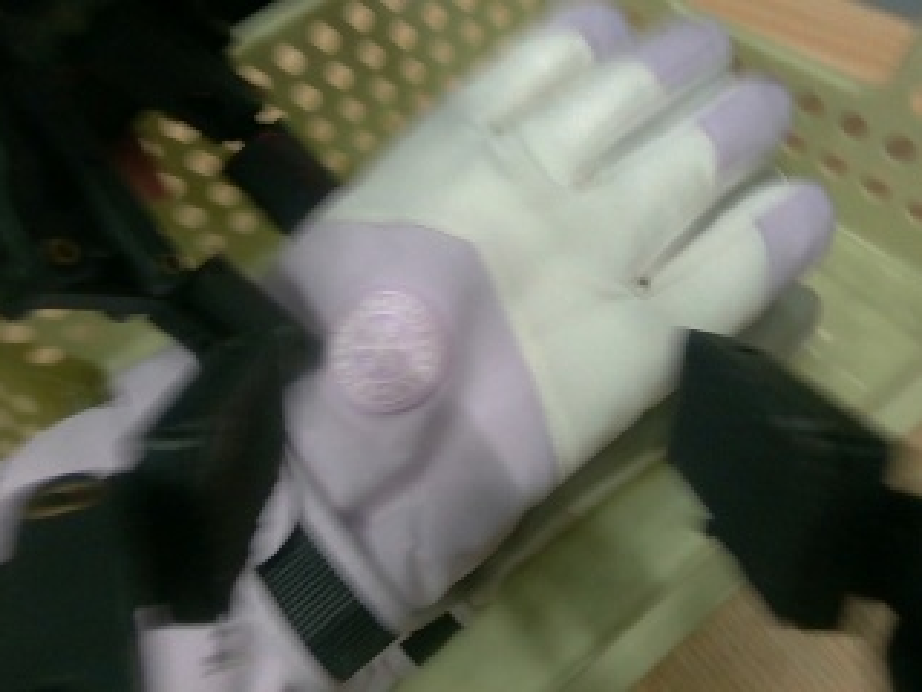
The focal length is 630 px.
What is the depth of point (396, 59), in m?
0.249
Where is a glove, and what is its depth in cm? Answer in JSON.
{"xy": [560, 229], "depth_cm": 15.4}
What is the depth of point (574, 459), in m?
0.145
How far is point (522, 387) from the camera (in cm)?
14.2
